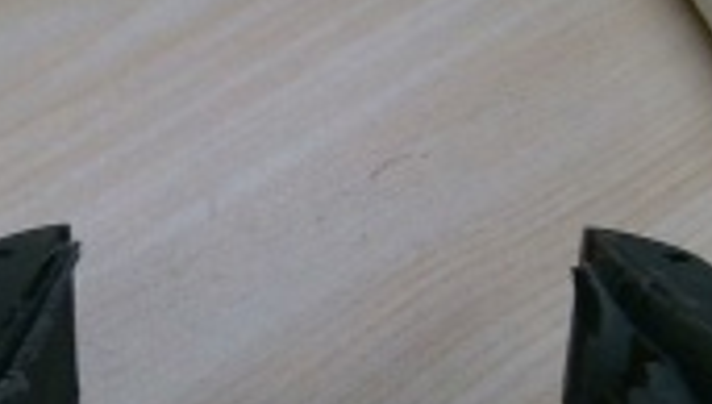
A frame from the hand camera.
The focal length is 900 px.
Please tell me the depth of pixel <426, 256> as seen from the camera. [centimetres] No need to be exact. 15
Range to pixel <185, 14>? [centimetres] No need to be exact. 17
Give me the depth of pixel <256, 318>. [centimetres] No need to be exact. 13
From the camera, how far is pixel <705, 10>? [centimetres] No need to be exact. 19
